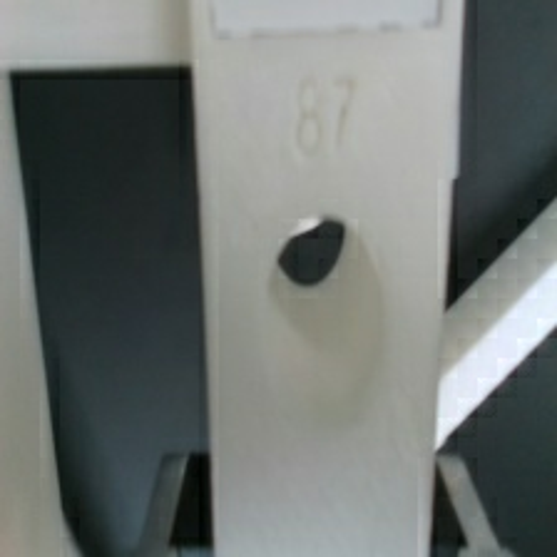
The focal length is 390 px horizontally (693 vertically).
Is it the case that the surface at (55,100) lies farther from the camera than the surface at (538,396)? Format: JSON
Answer: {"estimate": false}
Tell me the distance between the camera and the surface at (501,147). Answer in centimeters. Format: JSON
Answer: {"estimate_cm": 22.4}
From where this photo was taken, how far away is the surface at (466,220)? Answer in centimeters. Format: JSON
Answer: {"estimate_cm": 22.9}
Report the point-to-point distance between the surface at (525,85) and the surface at (538,396). Answer in centimeters. Format: JSON
Answer: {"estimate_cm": 11.2}
how far is the surface at (466,220) from the surface at (294,259) in real life
Answer in centimeters. Format: JSON
Answer: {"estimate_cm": 10.1}
Estimate the distance between the camera and the surface at (294,259). Answer in centimeters. Format: JSON
Answer: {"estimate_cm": 22.3}
distance from camera to the surface at (468,157)? Answer in centimeters. Format: JSON
Answer: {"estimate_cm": 22.2}
